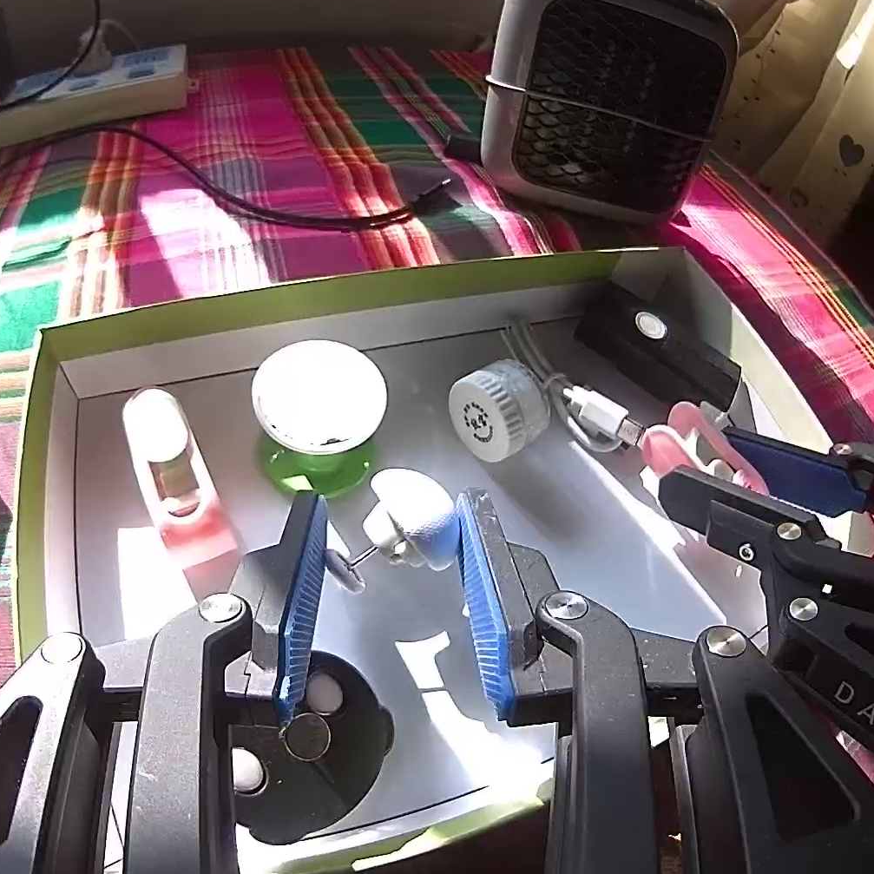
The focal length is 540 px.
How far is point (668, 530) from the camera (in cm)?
15.3
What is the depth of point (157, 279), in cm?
19.8
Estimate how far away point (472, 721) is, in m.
0.114
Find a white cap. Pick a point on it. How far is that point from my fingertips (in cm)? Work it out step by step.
Where the fingertips would meet: pixel (387, 507), depth: about 13.1 cm
White cap: pixel (498, 406), depth: about 14.5 cm
Forward = object depth - fingertip depth = 14.5 - 13.1 = 1.4 cm
Right of the fingertips: about 3.0 cm
Down from the fingertips: about -2.4 cm
Straight-line distance = sqrt(forward^2 + right^2 + down^2) = sqrt(1.4^2 + 3.0^2 + (-2.4)^2) = 4.1 cm
